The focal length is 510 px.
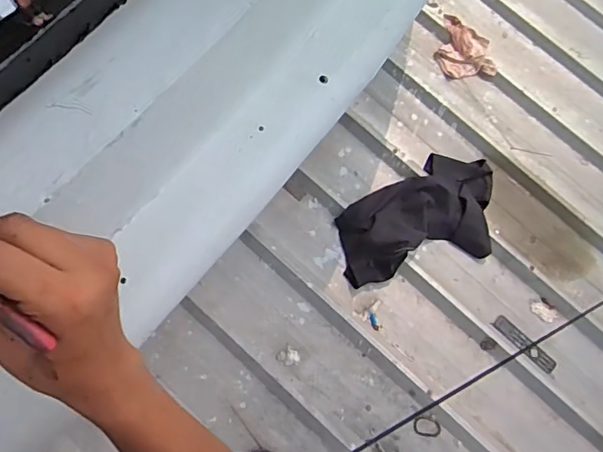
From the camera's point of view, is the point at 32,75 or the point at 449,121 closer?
the point at 32,75

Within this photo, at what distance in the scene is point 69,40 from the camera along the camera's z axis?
1.099 ft

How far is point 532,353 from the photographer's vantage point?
5.061 ft

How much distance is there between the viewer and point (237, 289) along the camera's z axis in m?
1.393

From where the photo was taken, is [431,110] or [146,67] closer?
[146,67]

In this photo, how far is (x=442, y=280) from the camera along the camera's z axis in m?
1.528

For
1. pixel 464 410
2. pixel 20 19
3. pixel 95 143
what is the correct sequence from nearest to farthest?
pixel 20 19 → pixel 95 143 → pixel 464 410

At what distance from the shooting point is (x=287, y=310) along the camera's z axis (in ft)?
4.683

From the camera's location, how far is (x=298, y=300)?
143.9cm

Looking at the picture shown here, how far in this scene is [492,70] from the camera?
175.0 cm

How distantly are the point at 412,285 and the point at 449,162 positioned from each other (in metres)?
0.426

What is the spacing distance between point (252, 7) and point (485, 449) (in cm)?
143.8

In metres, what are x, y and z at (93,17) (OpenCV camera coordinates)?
(-0.142, -0.143, 0.342)

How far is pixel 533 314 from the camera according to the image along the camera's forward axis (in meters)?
1.565

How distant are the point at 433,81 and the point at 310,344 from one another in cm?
96.6

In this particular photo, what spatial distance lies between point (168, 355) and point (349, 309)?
1.698ft

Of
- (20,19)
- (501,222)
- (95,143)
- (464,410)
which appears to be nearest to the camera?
(20,19)

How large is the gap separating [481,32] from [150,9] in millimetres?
1742

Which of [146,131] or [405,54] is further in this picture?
[405,54]

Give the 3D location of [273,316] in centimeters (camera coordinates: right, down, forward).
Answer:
(-7.9, 25.4, 141.7)

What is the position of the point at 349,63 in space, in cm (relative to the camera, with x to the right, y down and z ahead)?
(5.4, -18.6, 58.2)

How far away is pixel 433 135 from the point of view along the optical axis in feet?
5.506

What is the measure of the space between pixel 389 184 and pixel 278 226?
1.252 ft
